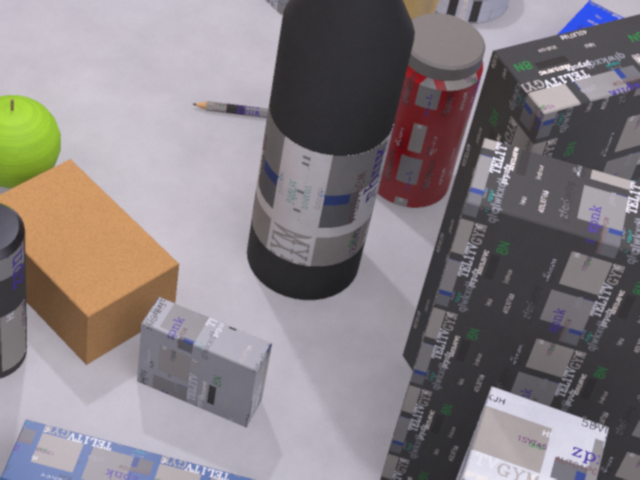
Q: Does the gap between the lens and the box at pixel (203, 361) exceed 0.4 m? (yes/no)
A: yes
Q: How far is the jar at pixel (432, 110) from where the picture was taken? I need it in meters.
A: 1.099 m
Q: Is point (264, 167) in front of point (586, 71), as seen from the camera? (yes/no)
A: no
